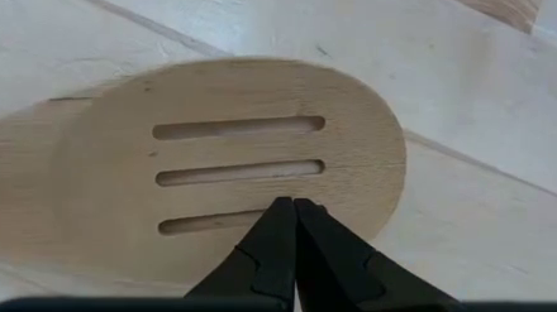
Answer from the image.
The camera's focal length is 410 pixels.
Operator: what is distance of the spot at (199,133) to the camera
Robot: 10.9 cm.
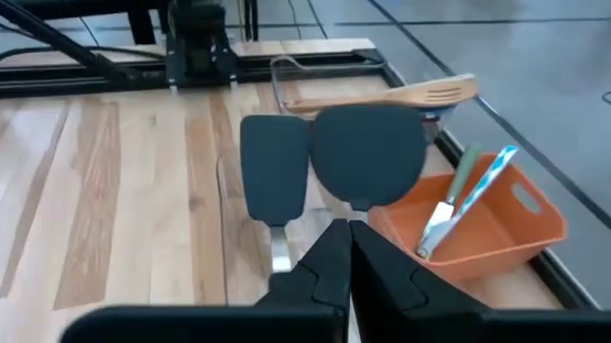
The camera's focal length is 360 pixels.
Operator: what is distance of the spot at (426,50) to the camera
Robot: 292.8 cm.
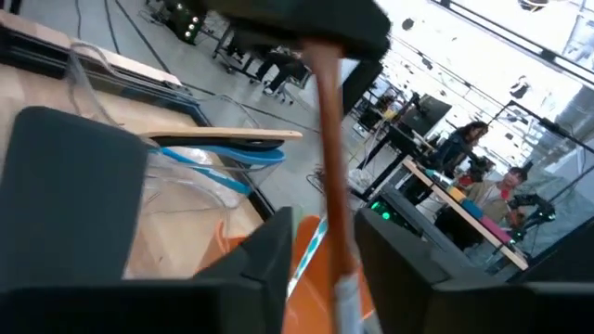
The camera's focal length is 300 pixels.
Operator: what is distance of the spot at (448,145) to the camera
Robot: 345.0 cm.
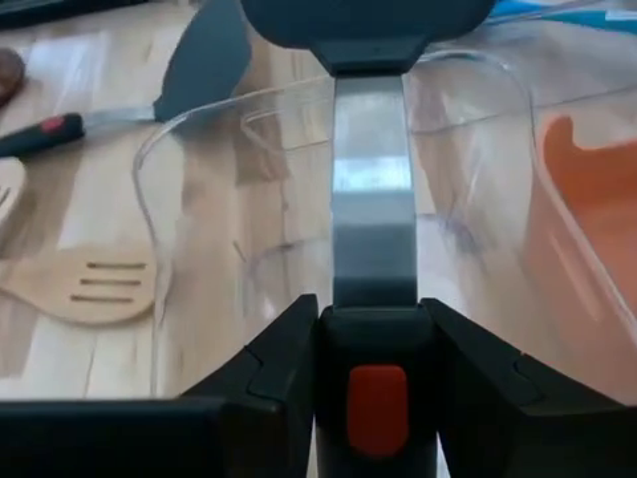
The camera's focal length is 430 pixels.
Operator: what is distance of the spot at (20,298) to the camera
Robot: 28.4 cm.
